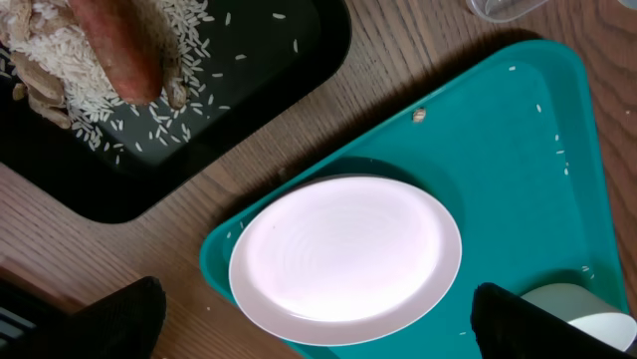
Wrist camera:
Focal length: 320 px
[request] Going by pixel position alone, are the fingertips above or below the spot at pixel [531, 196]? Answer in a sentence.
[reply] In the shot, the fingertips are below the spot at pixel [531, 196].
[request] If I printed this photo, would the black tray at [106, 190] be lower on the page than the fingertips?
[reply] No.
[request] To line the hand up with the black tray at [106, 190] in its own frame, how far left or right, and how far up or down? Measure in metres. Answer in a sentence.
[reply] The gripper should go 0.136 meters left and 0.024 meters down.
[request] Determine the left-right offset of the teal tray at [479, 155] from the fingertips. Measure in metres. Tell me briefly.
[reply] Best guess: 0.120 meters right.
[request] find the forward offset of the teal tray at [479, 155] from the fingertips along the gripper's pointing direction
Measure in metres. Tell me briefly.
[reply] 0.154 meters or so.
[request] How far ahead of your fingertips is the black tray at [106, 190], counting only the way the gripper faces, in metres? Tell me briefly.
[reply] 0.111 meters from the fingertips.
